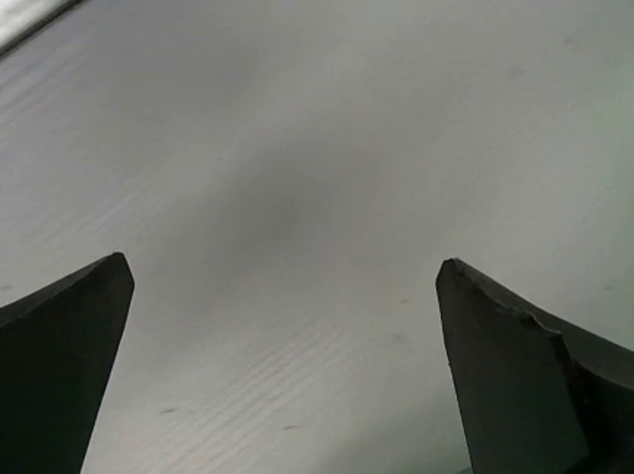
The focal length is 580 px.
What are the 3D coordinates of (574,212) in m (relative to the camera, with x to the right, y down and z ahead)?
(0.135, -0.013, 0.302)

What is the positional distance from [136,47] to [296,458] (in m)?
0.200

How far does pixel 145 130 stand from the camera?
0.232 metres

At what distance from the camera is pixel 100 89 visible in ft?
0.737

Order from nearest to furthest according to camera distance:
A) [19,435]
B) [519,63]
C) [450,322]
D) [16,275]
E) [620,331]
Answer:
1. [19,435]
2. [450,322]
3. [16,275]
4. [519,63]
5. [620,331]

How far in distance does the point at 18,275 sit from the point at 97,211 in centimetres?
4.0

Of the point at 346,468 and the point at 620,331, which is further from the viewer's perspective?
the point at 620,331

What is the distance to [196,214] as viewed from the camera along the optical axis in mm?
245

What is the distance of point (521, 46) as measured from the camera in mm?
277

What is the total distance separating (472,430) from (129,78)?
7.22 inches

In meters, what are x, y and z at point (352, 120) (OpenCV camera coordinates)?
(0.016, -0.053, 0.258)

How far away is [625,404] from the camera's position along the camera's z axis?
0.066 m

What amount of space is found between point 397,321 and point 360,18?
14.3 centimetres

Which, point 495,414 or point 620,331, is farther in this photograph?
point 620,331

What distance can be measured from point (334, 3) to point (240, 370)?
169 millimetres

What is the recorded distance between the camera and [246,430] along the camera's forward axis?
26.9cm

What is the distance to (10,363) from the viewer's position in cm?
9.1

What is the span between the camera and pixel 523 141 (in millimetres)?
286

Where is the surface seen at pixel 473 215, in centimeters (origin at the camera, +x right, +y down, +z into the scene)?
(7.7, -1.1, 28.5)

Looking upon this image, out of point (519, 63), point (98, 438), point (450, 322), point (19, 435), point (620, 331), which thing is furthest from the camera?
point (620, 331)

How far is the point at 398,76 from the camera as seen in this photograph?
261 mm

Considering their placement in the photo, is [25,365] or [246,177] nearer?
[25,365]

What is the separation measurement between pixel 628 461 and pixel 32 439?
0.298 feet
